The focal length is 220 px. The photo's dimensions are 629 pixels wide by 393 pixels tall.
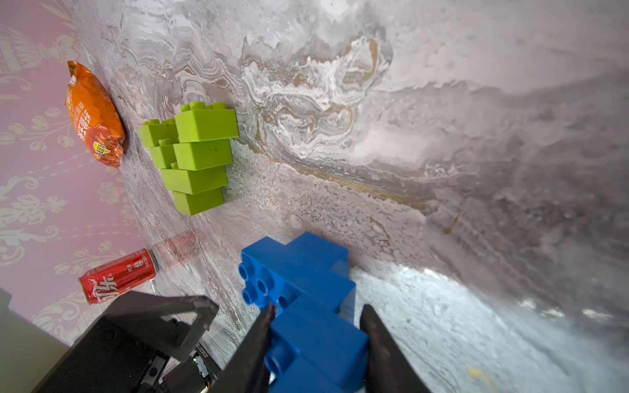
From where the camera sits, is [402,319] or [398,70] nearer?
[398,70]

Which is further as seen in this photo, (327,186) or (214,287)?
(214,287)

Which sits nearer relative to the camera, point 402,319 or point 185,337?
point 402,319

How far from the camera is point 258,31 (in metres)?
0.132

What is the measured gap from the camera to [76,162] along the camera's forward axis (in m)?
0.478

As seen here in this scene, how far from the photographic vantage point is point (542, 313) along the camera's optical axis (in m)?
0.081

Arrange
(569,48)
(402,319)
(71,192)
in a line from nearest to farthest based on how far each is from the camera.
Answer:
(569,48), (402,319), (71,192)

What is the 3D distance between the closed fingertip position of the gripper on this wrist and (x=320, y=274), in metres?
0.017

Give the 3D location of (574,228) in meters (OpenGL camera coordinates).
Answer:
(0.083, -0.011, -0.070)

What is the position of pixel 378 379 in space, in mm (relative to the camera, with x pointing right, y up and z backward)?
(20, -56, -71)

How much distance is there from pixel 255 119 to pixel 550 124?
0.481 feet

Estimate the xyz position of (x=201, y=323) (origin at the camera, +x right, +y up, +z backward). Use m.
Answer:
(-0.081, -0.088, -0.158)

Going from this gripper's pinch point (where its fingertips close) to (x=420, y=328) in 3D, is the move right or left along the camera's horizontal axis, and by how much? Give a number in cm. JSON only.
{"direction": "right", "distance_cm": 5.5}

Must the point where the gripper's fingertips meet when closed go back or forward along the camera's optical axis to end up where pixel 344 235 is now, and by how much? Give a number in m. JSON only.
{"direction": "forward", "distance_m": 0.036}

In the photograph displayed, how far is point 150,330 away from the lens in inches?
6.27

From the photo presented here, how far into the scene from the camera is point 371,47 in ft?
0.311

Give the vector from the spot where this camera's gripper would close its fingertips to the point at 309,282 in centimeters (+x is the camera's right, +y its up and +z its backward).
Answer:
(-0.3, 1.2, -0.6)

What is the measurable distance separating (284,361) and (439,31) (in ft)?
0.392

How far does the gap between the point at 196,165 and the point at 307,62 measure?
0.107 metres

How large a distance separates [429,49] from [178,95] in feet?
0.757

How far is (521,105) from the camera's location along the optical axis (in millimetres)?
71

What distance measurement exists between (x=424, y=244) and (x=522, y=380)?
6.3 centimetres

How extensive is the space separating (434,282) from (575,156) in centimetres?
6.6

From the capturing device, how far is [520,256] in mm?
81

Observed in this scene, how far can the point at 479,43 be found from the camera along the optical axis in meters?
0.073

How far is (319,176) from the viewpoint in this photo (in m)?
0.132

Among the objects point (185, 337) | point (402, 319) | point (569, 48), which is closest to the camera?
point (569, 48)
